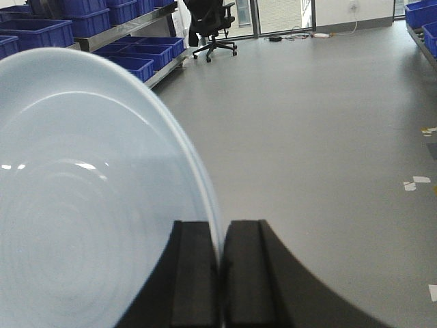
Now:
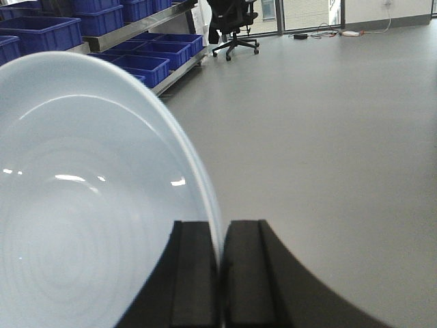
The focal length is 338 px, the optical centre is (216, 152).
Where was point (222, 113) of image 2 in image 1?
[205, 108]
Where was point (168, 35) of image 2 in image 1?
[150, 38]
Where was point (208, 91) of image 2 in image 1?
[191, 90]
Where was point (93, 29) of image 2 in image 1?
[83, 31]
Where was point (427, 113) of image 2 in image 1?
[388, 102]
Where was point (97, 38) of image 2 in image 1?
[87, 39]
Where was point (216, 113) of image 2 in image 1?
[200, 109]
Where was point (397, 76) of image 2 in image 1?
[363, 72]
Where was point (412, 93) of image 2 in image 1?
[376, 85]
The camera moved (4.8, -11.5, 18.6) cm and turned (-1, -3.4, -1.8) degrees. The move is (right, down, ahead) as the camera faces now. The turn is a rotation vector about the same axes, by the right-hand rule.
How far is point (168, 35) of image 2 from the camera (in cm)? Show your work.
Same point in image 1: (150, 38)
Lens distortion: small
Without the rotation = (150, 38) rotated by (1, 3.4, 1.8) degrees = (174, 31)
Disparity in x = 174 - 168 = 6 px, too small to triangulate
Depth by eye ≈ 391.7 cm
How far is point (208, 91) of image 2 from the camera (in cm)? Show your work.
Same point in image 1: (191, 90)
Lens distortion: small
Without the rotation = (191, 90) rotated by (1, 3.4, 1.8) degrees = (213, 84)
Disparity in y = 84 - 91 = -7 px, too small to triangulate
Depth by eye ≈ 330.0 cm
